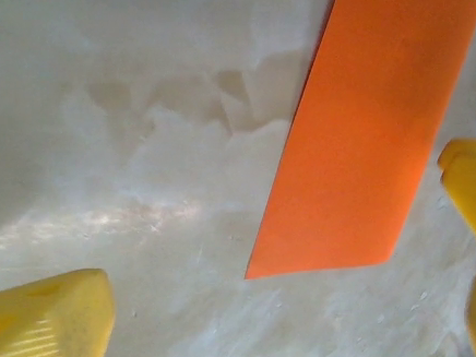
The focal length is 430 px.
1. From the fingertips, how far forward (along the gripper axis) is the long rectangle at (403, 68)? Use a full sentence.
Along where the gripper points, the separation between its tips and the long rectangle at (403, 68) is 0.112 metres.
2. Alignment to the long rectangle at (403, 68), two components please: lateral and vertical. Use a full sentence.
Lining the jaws up with the long rectangle at (403, 68) requires a translation of 0.049 metres right and 0.017 metres up.
